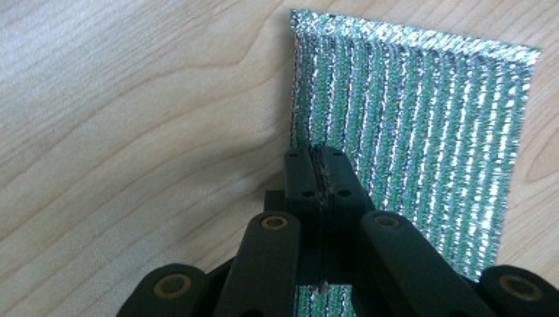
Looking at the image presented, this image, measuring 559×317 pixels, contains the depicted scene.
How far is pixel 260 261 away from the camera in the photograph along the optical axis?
61 millimetres

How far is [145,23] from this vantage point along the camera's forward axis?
0.10 meters

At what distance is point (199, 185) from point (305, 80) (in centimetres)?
5.2

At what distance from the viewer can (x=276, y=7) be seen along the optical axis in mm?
110

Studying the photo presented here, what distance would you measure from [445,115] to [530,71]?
0.04 m

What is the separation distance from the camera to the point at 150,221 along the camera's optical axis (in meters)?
0.11

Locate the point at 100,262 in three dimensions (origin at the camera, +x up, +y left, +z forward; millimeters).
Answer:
(-36, 62, 109)

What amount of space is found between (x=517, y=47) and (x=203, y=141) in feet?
0.41

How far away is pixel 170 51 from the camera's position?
4.10 inches

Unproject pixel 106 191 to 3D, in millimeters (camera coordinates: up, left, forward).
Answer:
(-11, 58, 106)

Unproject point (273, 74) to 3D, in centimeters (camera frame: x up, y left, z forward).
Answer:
(3.0, 0.2, 11.3)

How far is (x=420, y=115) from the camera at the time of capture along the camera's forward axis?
0.11m

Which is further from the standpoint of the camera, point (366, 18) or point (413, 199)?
point (413, 199)

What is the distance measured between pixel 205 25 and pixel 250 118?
0.112ft

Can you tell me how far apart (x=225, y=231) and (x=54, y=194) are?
57mm

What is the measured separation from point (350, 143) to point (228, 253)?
0.199 feet

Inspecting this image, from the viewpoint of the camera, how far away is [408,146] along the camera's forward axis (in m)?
0.11

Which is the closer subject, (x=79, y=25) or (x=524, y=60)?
(x=79, y=25)

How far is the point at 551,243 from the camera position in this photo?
0.511 ft

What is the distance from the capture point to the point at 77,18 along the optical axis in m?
0.10
